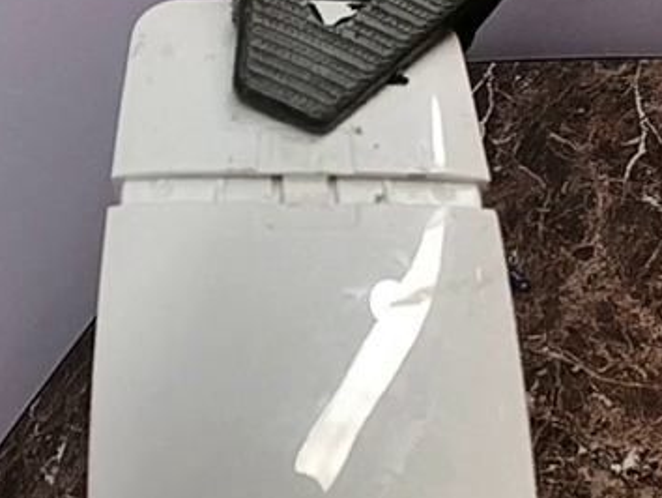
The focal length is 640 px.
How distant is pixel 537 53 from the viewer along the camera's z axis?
0.765 m

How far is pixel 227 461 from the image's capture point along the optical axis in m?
0.067

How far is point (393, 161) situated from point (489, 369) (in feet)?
0.097

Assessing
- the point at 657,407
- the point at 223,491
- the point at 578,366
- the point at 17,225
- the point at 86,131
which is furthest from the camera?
the point at 86,131

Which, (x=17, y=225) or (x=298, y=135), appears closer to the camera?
(x=298, y=135)

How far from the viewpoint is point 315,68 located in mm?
85

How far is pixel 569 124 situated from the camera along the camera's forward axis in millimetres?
581

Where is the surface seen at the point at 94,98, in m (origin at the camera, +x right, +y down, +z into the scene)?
(-0.262, -0.169, 0.669)

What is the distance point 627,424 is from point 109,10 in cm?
65.8

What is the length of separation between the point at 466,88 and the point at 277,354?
47 millimetres

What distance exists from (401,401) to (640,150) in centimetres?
52.8

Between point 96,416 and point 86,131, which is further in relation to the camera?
point 86,131

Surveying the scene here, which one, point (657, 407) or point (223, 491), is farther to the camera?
point (657, 407)

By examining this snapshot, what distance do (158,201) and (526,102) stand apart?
618mm

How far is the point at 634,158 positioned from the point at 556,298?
0.549ft

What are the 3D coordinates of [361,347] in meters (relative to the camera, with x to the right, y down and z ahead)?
(0.004, 0.011, 0.074)

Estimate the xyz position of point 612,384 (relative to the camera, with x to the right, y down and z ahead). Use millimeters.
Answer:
(180, 85, 376)

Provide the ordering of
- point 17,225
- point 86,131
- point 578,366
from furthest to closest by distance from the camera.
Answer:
point 86,131
point 17,225
point 578,366

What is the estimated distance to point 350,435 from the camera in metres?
0.070

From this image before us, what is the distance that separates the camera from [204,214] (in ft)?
0.259

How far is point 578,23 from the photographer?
705mm

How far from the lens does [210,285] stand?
7.5 cm

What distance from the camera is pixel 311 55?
8.5 cm
